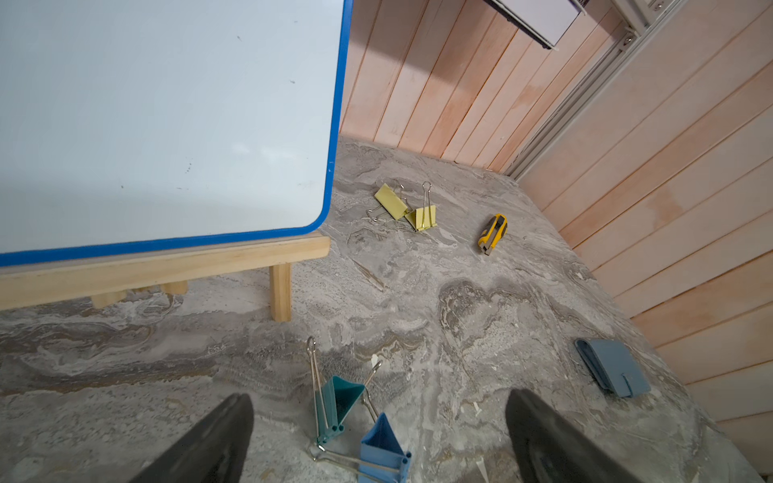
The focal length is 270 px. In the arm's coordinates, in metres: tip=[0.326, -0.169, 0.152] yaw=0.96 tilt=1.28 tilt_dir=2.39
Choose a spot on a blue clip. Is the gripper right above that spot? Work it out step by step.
Blue clip: at (383, 444)
Where the gripper would land: (295, 464)
Gap right in the picture ≈ 0.050 m
Gap up in the picture ≈ 0.008 m
Picture right, in the arm's axes = (cos(yaw), sin(yaw)) = (cos(0.96), sin(0.96)) = (0.574, 0.819)
Picture up, in the arm's axes = (-sin(yaw), cos(yaw)) = (-0.819, 0.574)
Move = gap right * picture right + gap up * picture up = 0.050 * (0.574, 0.819) + 0.008 * (-0.819, 0.574) = (0.022, 0.046) m
Target = tip + move = (0.326, -0.169) + (0.022, 0.046) = (0.348, -0.123) m
Distance to move = sqrt(0.022^2 + 0.046^2) = 0.051 m
Lined up (within 0.02 m)? 0.051 >= 0.02, so no
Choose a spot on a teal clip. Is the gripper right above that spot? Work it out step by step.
Teal clip: at (342, 397)
Where the gripper would land: (295, 464)
Gap right in the picture ≈ 0.016 m
Gap up in the picture ≈ 0.032 m
Picture right, in the arm's axes = (cos(yaw), sin(yaw)) = (cos(0.96), sin(0.96)) = (0.574, 0.819)
Picture up, in the arm's axes = (-sin(yaw), cos(yaw)) = (-0.819, 0.574)
Move = gap right * picture right + gap up * picture up = 0.016 * (0.574, 0.819) + 0.032 * (-0.819, 0.574) = (-0.017, 0.031) m
Target = tip + move = (0.326, -0.169) + (-0.017, 0.031) = (0.309, -0.138) m
Distance to move = sqrt((-0.017)^2 + 0.031^2) = 0.035 m
Lined up (within 0.02 m)? 0.035 >= 0.02, so no
